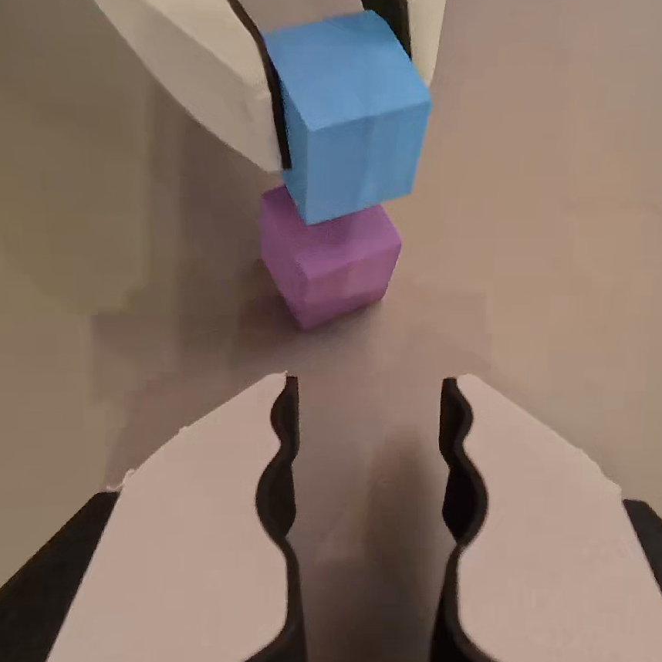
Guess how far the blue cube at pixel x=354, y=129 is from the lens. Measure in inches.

4.8 inches

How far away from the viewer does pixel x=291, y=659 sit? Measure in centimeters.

6.7 centimeters

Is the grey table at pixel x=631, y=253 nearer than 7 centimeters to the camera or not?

No

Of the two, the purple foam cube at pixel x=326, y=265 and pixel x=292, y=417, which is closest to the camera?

Pixel x=292, y=417

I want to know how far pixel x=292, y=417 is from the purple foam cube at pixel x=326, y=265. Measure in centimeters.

4.2 centimeters

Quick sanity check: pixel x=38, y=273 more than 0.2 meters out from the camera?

No

